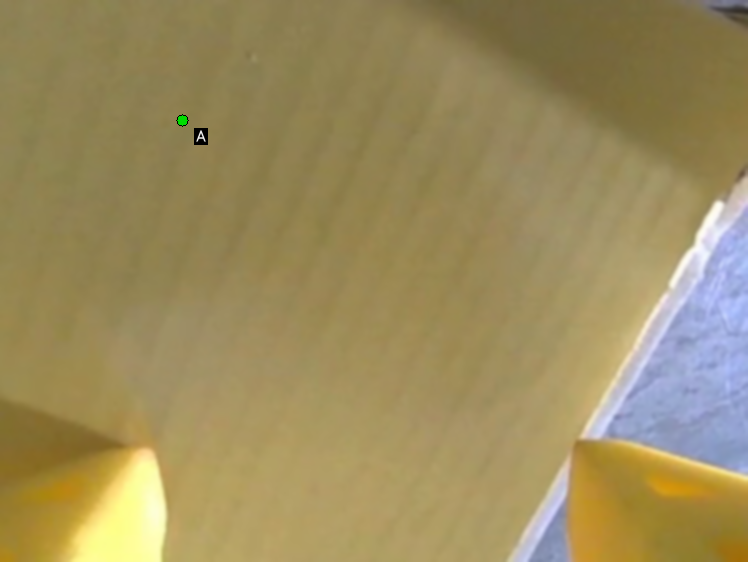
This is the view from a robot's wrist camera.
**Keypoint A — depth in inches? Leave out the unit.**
3.0

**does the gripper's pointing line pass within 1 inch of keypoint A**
nope

